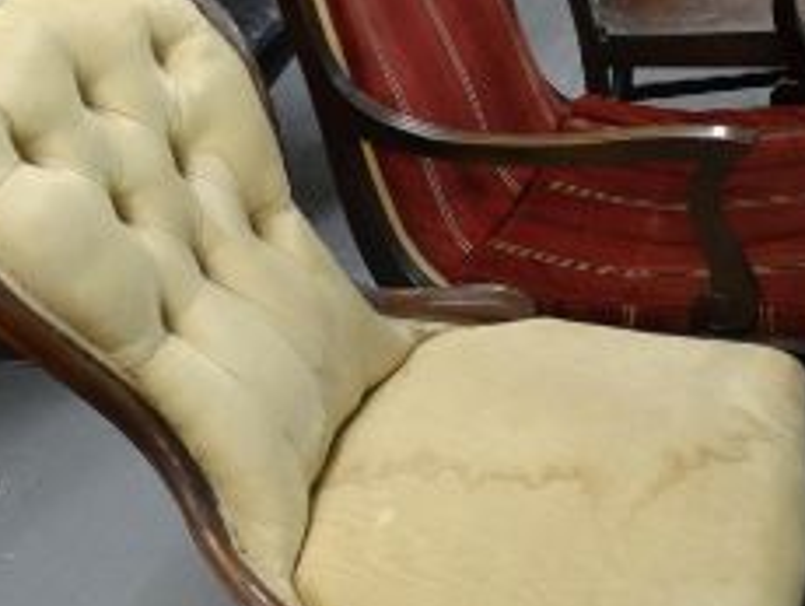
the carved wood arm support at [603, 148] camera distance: 1.93 m
